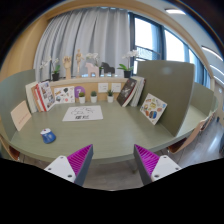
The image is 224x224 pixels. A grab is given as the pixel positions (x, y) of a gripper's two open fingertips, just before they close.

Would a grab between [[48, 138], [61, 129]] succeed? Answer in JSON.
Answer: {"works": false, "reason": "finger_hits_object"}

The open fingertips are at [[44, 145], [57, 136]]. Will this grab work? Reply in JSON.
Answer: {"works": false, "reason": "slips"}

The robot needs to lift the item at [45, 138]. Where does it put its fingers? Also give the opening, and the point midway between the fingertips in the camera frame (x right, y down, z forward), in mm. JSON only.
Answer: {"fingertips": [[42, 142], [53, 131]], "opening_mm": 90, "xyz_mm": [-313, 122, 327]}

